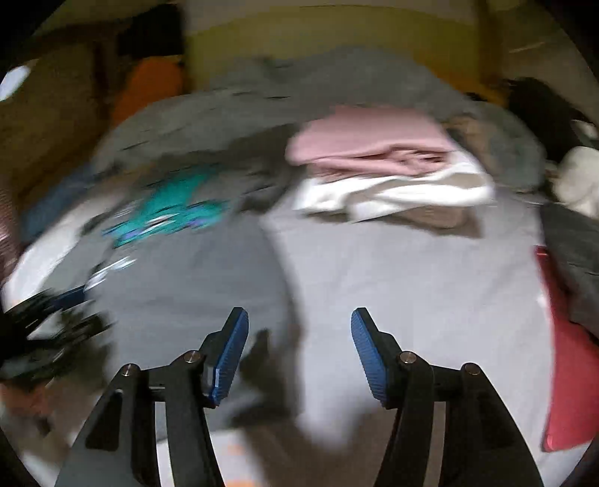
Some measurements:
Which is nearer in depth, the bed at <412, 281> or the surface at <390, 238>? the bed at <412, 281>
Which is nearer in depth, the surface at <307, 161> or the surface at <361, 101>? the surface at <307, 161>
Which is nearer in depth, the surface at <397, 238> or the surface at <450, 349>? the surface at <450, 349>
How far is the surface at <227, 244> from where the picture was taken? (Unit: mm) around 242 mm
